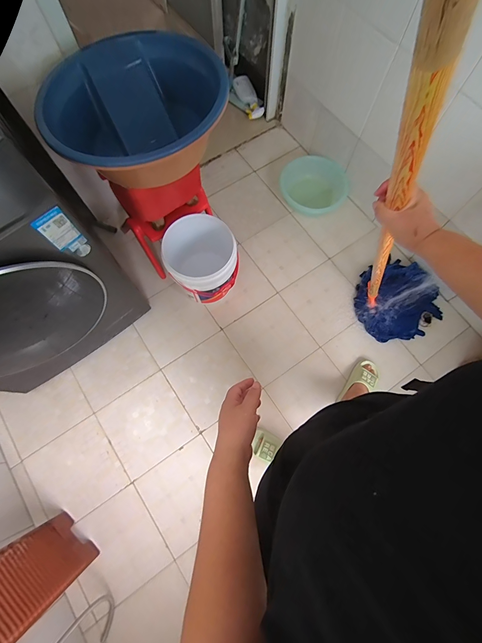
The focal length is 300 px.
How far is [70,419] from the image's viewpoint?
1200 mm

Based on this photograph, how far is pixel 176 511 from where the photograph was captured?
3.704 ft

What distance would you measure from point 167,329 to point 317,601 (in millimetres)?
1196

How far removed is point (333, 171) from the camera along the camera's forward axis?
1.474m

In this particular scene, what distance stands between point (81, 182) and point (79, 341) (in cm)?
65.2

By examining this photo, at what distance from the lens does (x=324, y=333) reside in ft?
4.333

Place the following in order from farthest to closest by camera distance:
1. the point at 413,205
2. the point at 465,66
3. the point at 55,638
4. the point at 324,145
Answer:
the point at 324,145 → the point at 465,66 → the point at 55,638 → the point at 413,205

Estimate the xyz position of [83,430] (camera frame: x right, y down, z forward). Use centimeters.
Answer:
(-62.2, 43.1, 119.0)

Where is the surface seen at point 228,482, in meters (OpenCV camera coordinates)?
(-0.015, 0.185, 0.348)

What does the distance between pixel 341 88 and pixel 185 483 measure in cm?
169.5

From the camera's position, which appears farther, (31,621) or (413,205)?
(31,621)

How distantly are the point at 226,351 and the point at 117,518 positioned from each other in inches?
28.70

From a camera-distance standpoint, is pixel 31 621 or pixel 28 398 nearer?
pixel 31 621

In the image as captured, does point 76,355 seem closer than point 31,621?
No

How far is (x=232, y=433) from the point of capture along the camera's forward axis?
38.7 centimetres

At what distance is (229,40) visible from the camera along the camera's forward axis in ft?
5.504

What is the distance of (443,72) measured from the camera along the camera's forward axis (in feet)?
0.695

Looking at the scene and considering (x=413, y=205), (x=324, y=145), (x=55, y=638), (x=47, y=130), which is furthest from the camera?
(x=324, y=145)

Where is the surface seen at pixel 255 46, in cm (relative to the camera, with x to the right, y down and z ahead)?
(7.3, -142.6, 156.2)

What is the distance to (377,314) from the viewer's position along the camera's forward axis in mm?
1281

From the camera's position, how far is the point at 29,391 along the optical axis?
3.987ft

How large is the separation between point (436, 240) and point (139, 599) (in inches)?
54.54

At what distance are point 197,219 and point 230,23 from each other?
132.2 cm
